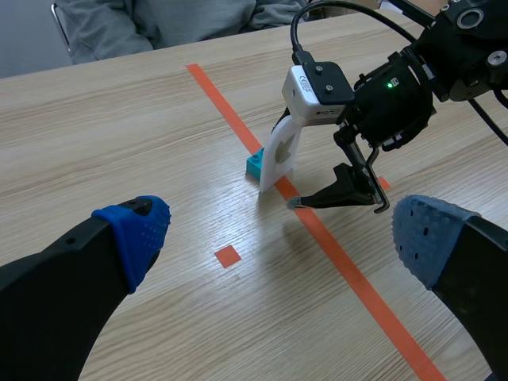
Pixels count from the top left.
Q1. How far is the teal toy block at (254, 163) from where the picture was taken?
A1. 370 mm

